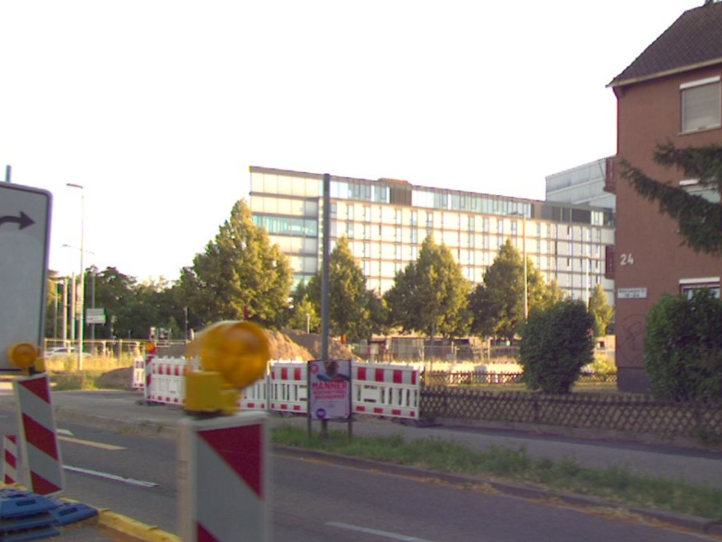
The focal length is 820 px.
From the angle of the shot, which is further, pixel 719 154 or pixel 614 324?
pixel 614 324

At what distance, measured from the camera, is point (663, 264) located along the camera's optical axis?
23.1m

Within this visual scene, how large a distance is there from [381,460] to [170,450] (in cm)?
415

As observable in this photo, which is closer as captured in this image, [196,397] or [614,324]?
[196,397]

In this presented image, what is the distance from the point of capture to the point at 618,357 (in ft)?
78.4

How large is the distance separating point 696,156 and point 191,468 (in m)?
9.39

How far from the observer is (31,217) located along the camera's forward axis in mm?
7615

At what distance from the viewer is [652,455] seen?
1061 cm

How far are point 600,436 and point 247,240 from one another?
2643 inches

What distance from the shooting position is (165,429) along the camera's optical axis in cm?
1509

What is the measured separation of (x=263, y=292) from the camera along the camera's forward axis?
74.8 m

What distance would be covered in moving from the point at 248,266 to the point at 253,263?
25.3 inches

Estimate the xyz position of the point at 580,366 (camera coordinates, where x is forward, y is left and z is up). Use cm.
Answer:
(2116, -584, -244)

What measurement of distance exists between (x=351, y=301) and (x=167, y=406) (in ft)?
199

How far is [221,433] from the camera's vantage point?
1426 centimetres

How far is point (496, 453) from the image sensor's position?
1007 centimetres

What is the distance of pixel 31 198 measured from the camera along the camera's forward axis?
7622 mm

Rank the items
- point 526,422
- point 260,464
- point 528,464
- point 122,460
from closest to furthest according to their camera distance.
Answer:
point 528,464 → point 260,464 → point 122,460 → point 526,422

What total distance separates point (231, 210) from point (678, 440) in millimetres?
70629

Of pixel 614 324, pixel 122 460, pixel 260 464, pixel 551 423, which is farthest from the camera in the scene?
pixel 614 324

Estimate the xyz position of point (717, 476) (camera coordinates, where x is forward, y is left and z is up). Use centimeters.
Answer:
(886, -408, -229)

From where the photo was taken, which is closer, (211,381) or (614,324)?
(211,381)

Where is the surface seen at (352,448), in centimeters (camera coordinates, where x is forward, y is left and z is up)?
(1190, 11, -251)
